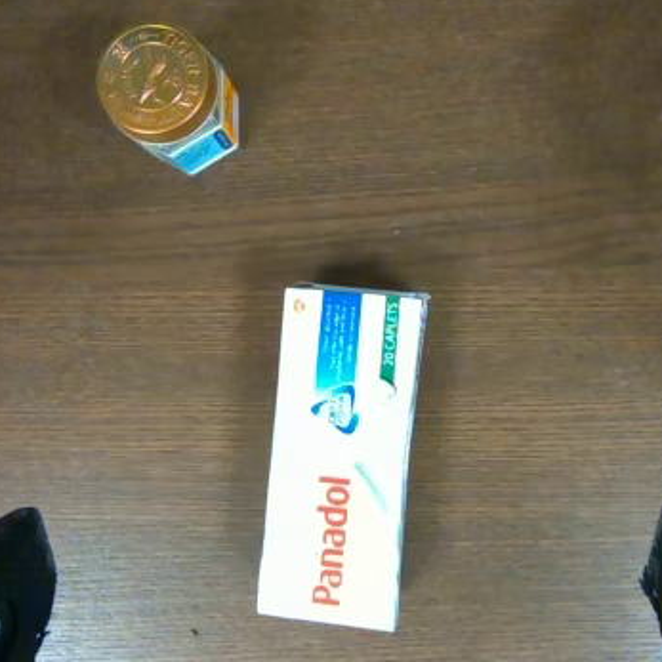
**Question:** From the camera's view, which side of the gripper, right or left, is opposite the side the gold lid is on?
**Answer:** right

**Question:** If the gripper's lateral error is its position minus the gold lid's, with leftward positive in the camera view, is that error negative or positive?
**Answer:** negative

